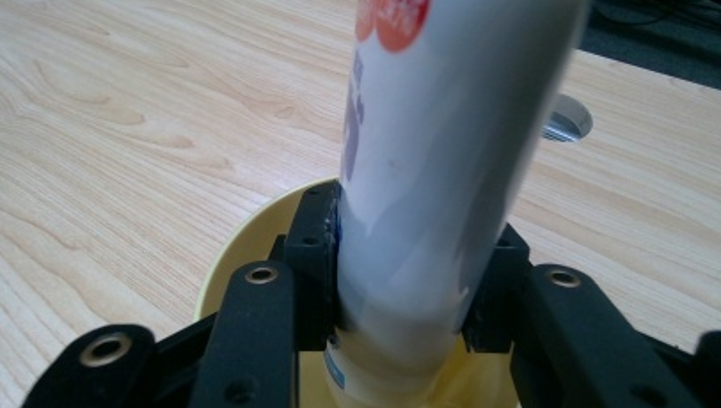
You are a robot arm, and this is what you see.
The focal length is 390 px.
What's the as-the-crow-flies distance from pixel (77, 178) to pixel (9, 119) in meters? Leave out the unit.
0.095
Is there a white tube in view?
yep
